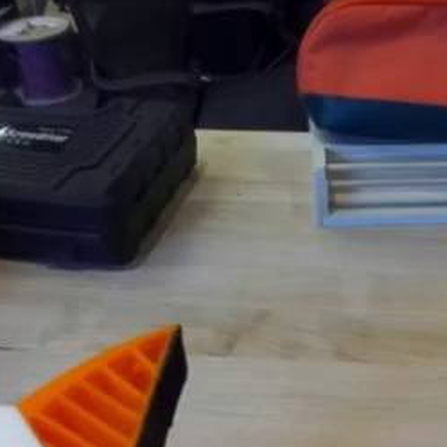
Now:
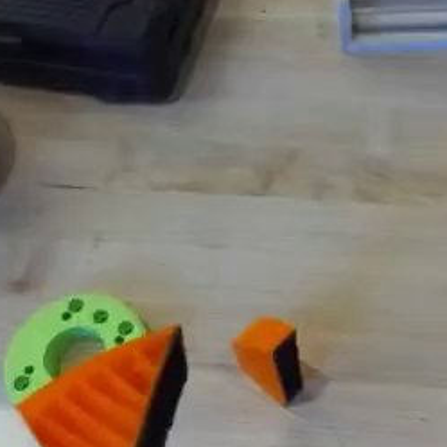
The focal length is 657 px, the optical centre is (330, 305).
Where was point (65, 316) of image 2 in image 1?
out of view
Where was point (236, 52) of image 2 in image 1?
[205, 227]
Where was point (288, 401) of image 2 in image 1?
out of view
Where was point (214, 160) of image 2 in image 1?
[170, 321]
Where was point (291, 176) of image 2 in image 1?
[258, 337]
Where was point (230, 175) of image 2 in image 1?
[187, 335]
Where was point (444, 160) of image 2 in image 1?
[433, 321]
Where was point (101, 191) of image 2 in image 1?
[31, 352]
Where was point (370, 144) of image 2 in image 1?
[349, 306]
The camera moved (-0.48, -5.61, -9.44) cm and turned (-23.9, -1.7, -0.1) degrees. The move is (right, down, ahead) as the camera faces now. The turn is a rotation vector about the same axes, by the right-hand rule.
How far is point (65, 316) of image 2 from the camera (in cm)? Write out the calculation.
Match in image 1: out of view, so can't triangulate
Estimated depth: about 42.4 cm
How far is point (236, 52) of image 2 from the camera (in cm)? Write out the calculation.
Match in image 1: (205, 227)
Lens distortion: small
Without the rotation = (205, 227) rotated by (23.9, 1.7, 0.1) degrees = (208, -83)
Parallax in y = -83 - 52 = -135 px
Pixels from centre = -83 - 305 = -388 px
Depth = (focal length * move down - pixels from centre * move ahead) / parallax = (657 * (-5.61) - (-388) * (-9.44)) / (-135) = (-3685.77 - 3662.72) / (-135) = -7348.49 / (-135) = 54.4 cm
